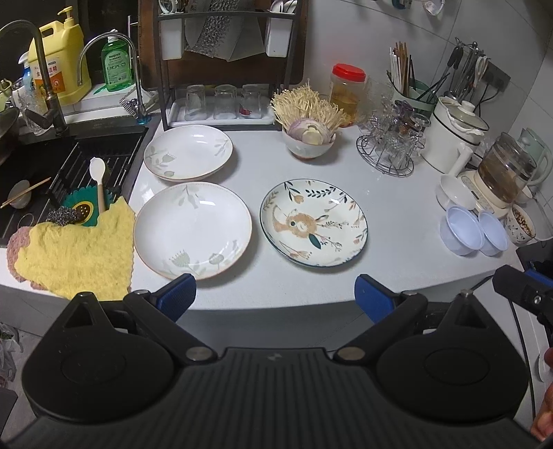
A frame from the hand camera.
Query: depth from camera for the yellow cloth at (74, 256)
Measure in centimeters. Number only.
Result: 33.9
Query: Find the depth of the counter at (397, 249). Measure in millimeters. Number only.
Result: 454
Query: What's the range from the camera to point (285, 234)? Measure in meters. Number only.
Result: 0.431
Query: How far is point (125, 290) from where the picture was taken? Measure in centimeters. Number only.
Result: 33.0
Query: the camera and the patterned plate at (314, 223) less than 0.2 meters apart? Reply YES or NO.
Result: NO
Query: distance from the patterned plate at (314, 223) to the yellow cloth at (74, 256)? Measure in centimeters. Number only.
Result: 42.7
